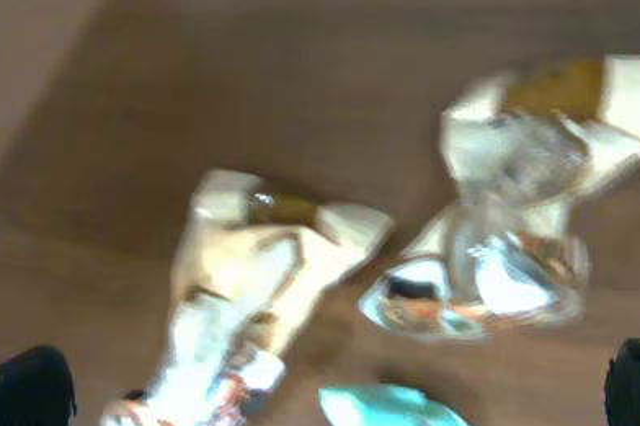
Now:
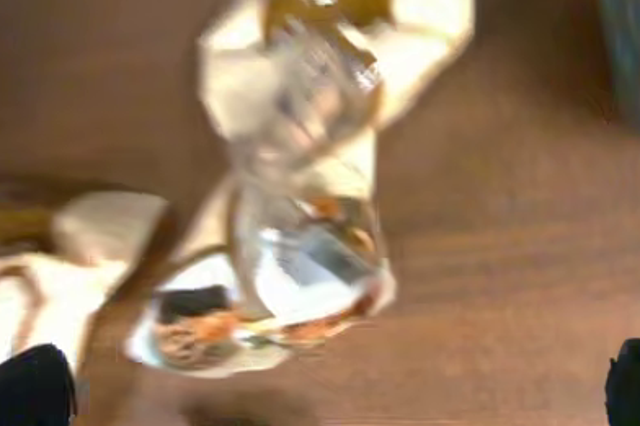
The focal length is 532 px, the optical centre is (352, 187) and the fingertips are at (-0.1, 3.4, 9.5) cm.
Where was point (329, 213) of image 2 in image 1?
[531, 247]
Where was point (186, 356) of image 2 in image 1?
[401, 324]
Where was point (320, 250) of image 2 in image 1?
[524, 266]
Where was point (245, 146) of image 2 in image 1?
[473, 188]
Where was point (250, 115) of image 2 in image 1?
[480, 167]
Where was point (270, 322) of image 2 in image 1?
[476, 309]
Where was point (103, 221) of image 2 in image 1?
[353, 219]
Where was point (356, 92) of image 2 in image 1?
[563, 167]
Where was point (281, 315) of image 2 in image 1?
[490, 303]
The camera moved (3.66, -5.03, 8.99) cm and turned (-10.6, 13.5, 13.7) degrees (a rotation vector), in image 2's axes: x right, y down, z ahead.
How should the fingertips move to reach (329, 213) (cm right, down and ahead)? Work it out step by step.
In image 1: (531, 247)
Lens distortion: small
Corrected for the turn = (531, 247) rotated by (10.6, -13.5, -13.7) degrees = (398, 121)
Disparity in y = 121 - 213 = -92 px
Pixels from centre = 121 - 187 = -66 px
Depth = (focal length · move down - pixels from centre · move ahead) / disparity = (532 · (-5.03) - (-66) · 8.99) / (-92) = (-2675.96 - (-593.34)) / (-92) = -2082.62 / (-92) = 22.6 cm
Right of the camera = (x - centre x) · depth / focal length = (329 - 352) · 22.6 / 532 = -1.0 cm
Down from the camera = (y - centre y) · depth / focal length = (213 - 187) · 22.6 / 532 = 1.1 cm
From the fingertips = (right, down, depth) - fingertips = (-1.0, 1.1, 22.6) - (-0.1, 3.4, 9.5) = (-0.9, -2.3, 13.1) cm
Would the fingertips close on that exact spot? no
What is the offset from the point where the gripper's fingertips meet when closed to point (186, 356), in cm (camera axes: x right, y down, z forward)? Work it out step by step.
In image 1: (401, 324)
Lens distortion: small
Corrected for the turn = (401, 324) rotated by (10.6, -13.5, -13.7) degrees = (295, 223)
Disparity in y = 223 - 356 = -133 px
Pixels from centre = 223 - 187 = 36 px
Depth = (focal length · move down - pixels from centre · move ahead) / disparity = (532 · (-5.03) - 36 · 8.99) / (-133) = (-2675.96 - 323.64) / (-133) = -2999.6 / (-133) = 22.6 cm
Right of the camera = (x - centre x) · depth / focal length = (186 - 352) · 22.6 / 532 = -7.1 cm
Down from the camera = (y - centre y) · depth / focal length = (356 - 187) · 22.6 / 532 = 7.2 cm
From the fingertips = (right, down, depth) - fingertips = (-7.1, 7.2, 22.6) - (-0.1, 3.4, 9.5) = (-7.0, 3.8, 13.1) cm
Would the fingertips close on that exact spot? no
